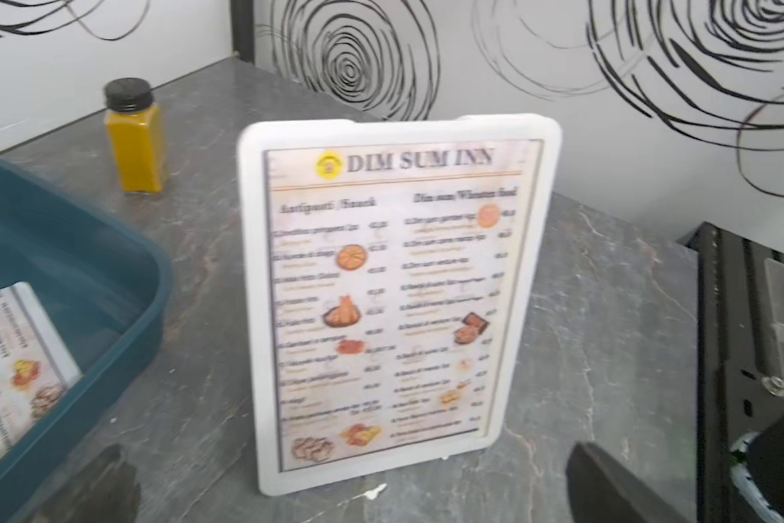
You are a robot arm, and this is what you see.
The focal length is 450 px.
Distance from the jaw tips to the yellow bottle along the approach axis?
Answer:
Something like 0.353m.
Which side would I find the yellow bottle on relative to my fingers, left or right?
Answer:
Left, as far as I can tell.
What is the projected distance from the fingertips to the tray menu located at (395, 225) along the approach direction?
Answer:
About 0.138m along the axis.
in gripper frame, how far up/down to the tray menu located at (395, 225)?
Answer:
The up/down move of the end effector in its own frame that lines it up with the tray menu located at (395, 225) is 0.025m down.
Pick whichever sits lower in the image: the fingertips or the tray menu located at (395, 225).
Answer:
In the image, the fingertips appear lower than the tray menu located at (395, 225).
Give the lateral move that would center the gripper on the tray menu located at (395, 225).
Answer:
For the tray menu located at (395, 225): 0.024m to the right.
